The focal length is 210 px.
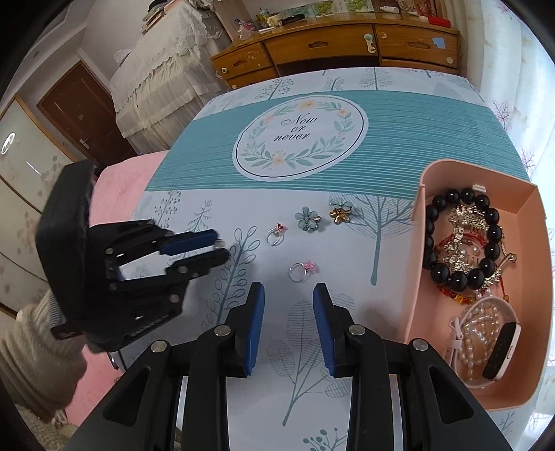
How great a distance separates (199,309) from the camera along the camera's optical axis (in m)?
0.20

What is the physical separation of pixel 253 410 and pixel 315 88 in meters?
0.48

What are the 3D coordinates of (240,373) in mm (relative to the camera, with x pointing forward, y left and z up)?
(66, 17, -50)

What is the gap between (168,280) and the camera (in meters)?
0.14

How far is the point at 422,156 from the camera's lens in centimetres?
18.9

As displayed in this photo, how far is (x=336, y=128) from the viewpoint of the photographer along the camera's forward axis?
252mm

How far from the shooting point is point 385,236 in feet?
0.56

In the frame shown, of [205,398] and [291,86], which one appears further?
[291,86]

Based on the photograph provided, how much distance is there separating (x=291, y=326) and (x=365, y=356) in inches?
4.33

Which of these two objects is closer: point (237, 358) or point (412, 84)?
point (237, 358)

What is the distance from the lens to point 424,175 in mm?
126

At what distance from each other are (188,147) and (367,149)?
35.5 cm

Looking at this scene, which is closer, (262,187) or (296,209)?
(296,209)

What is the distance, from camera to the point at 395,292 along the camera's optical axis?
14.7 centimetres

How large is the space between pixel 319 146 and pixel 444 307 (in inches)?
8.74

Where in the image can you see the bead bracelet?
[434, 257]

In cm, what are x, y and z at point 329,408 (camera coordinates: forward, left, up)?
(12.3, -3.4, -13.2)

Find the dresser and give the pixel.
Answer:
(333,49)

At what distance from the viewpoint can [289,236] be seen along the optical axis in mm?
203
